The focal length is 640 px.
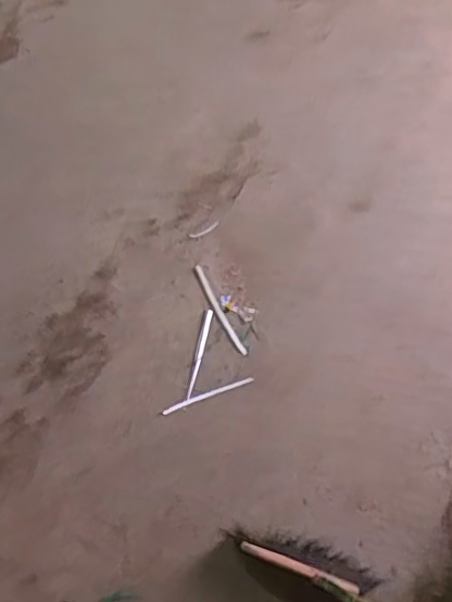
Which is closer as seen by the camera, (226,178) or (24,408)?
(24,408)

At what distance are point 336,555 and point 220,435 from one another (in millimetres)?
338

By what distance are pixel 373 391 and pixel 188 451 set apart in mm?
418

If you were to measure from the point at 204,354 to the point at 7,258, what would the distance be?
22.00 inches

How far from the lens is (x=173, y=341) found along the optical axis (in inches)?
58.00

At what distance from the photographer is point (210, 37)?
1831mm

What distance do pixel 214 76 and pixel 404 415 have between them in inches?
41.02

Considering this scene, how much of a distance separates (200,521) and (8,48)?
145.2cm

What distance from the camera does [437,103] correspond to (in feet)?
5.65

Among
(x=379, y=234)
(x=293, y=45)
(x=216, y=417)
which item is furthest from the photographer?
(x=293, y=45)

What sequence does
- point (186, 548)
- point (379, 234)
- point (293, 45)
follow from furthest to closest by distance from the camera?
1. point (293, 45)
2. point (379, 234)
3. point (186, 548)

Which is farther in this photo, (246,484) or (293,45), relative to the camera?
(293,45)

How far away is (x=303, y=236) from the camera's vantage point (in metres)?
1.58

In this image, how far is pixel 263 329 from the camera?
1466 mm

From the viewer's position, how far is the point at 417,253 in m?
1.53

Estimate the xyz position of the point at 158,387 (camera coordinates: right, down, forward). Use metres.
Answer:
(-0.153, 0.194, 1.420)

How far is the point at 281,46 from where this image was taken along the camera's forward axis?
180.5 centimetres

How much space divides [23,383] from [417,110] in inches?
47.51

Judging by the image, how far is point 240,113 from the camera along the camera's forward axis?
1741 millimetres

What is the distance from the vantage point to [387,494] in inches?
50.45

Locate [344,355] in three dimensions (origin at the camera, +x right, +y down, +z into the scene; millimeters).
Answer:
(264, 123, 1425)

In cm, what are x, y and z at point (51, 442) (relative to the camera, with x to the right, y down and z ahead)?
(-37.0, 30.1, 132.5)
